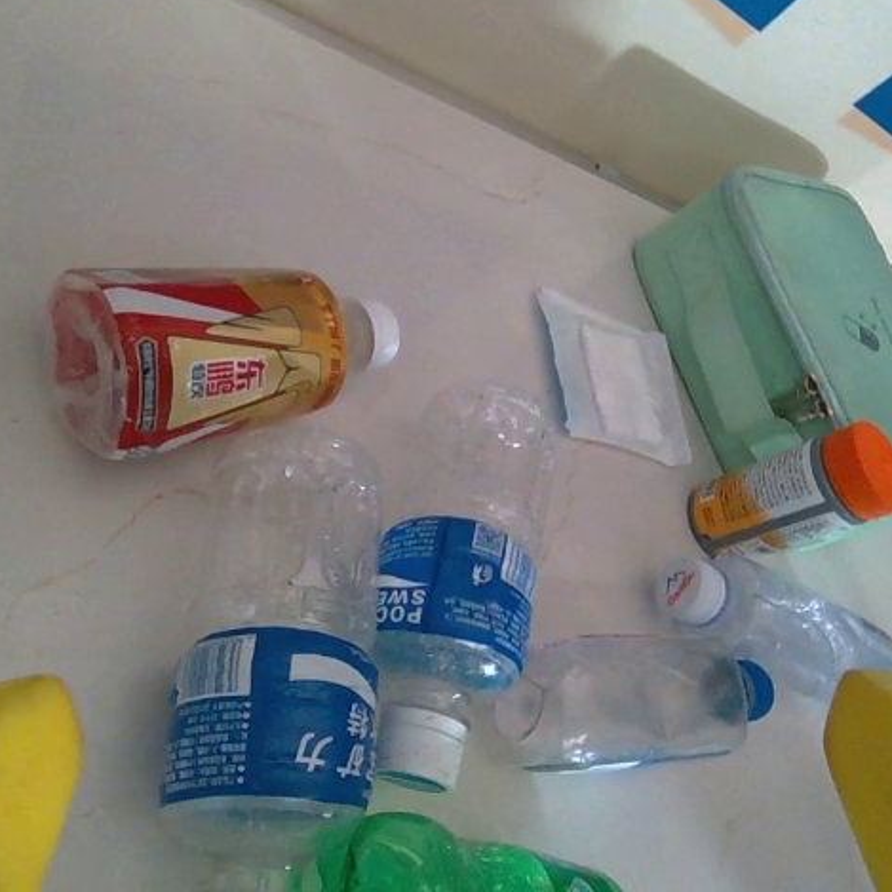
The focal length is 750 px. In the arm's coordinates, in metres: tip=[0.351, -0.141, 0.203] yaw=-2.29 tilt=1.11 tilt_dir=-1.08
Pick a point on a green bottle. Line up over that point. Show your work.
Green bottle: at (392, 853)
Going straight down, the gripper lands at: (93, 811)
Error right in the image ≈ 0.078 m
Error up in the image ≈ -0.010 m
Image right, in the arm's axes = (cos(yaw), sin(yaw)) = (cos(-2.29), sin(-2.29)) = (-0.659, -0.752)
Image up, in the arm's axes = (-sin(yaw), cos(yaw)) = (0.752, -0.659)
Move = error right × image right + error up × image up = 0.078 × (-0.659, -0.752) + (-0.010) × (0.752, -0.659) = (-0.059, -0.052) m
Target = tip + move = (0.351, -0.141) + (-0.059, -0.052) = (0.292, -0.193) m
Length of the move = √((-0.059)² + (-0.052)²) = 0.079 m
Lined up already (within 0.02 m)? 0.079 ≥ 0.02, so no
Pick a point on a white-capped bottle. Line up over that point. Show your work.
White-capped bottle: at (773, 620)
Going straight down, the gripper lands at: (93, 811)
Error right in the image ≈ 0.297 m
Error up in the image ≈ 0.097 m
Image right, in the arm's axes = (cos(yaw), sin(yaw)) = (cos(-2.29), sin(-2.29)) = (-0.659, -0.752)
Image up, in the arm's axes = (-sin(yaw), cos(yaw)) = (0.752, -0.659)
Move = error right × image right + error up × image up = 0.297 × (-0.659, -0.752) + 0.097 × (0.752, -0.659) = (-0.123, -0.287) m
Target = tip + move = (0.351, -0.141) + (-0.123, -0.287) = (0.228, -0.428) m
Length of the move = √((-0.123)² + (-0.287)²) = 0.312 m
Lined up already (within 0.02 m)? 0.312 ≥ 0.02, so no
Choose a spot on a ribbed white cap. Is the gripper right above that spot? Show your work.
Ribbed white cap: at (423, 740)
Going straight down, the gripper lands at: (93, 811)
Error right in the image ≈ 0.088 m
Error up in the image ≈ 0.023 m
Image right, in the arm's axes = (cos(yaw), sin(yaw)) = (cos(-2.29), sin(-2.29)) = (-0.659, -0.752)
Image up, in the arm's axes = (-sin(yaw), cos(yaw)) = (0.752, -0.659)
Move = error right × image right + error up × image up = 0.088 × (-0.659, -0.752) + 0.023 × (0.752, -0.659) = (-0.041, -0.081) m
Target = tip + move = (0.351, -0.141) + (-0.041, -0.081) = (0.310, -0.222) m
Length of the move = √((-0.041)² + (-0.081)²) = 0.091 m
Lined up (within 0.02 m)? 0.091 ≥ 0.02, so no
